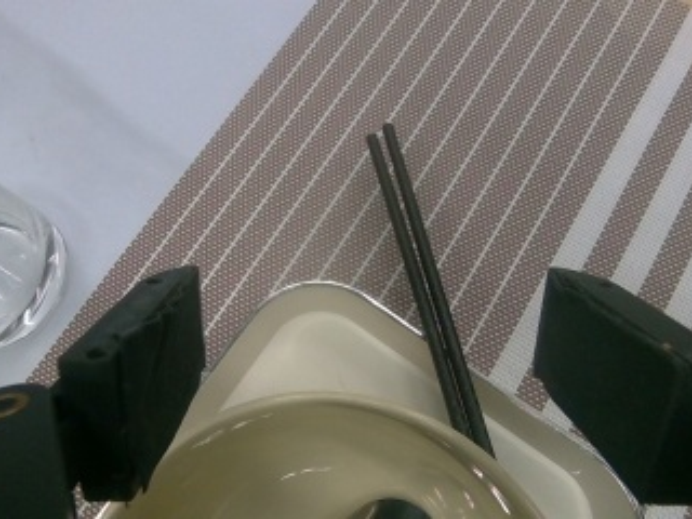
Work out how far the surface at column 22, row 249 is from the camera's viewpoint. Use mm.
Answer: Roughly 193 mm from the viewpoint.
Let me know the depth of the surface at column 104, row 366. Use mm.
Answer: The camera is 61 mm from the surface at column 104, row 366.
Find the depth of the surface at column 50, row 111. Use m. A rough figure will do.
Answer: Roughly 0.21 m from the viewpoint.
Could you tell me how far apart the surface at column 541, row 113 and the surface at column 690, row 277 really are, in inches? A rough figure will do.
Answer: About 4 in, straight-line.
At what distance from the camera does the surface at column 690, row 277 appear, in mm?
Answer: Close to 190 mm.
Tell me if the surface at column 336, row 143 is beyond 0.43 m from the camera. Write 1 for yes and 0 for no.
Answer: 0
